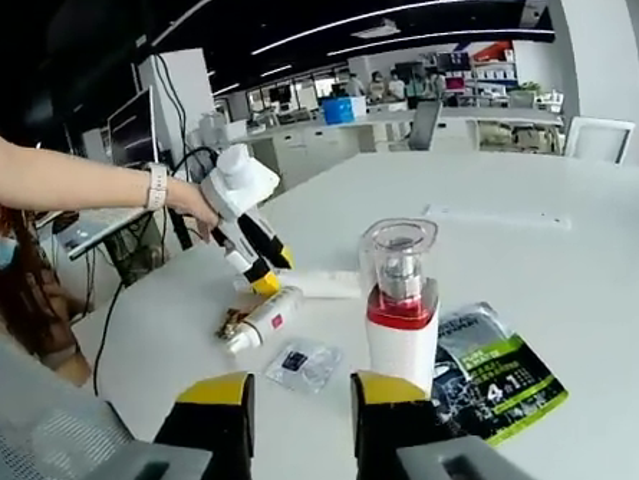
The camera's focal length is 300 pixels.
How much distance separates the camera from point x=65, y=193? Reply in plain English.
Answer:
I'd say 26.0 cm.
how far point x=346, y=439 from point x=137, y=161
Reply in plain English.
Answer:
It comes to 70.6 cm.
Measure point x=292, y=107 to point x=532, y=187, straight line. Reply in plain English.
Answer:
Best guess: 519.6 cm.
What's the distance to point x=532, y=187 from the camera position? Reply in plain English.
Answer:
It's 57.9 cm away.
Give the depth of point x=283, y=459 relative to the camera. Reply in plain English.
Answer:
Approximately 19.5 cm.
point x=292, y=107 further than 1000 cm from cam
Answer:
Nope
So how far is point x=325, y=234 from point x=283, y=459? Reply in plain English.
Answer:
Around 41.3 cm.
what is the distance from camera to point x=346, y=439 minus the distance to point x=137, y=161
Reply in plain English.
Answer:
Something like -41.0 cm.
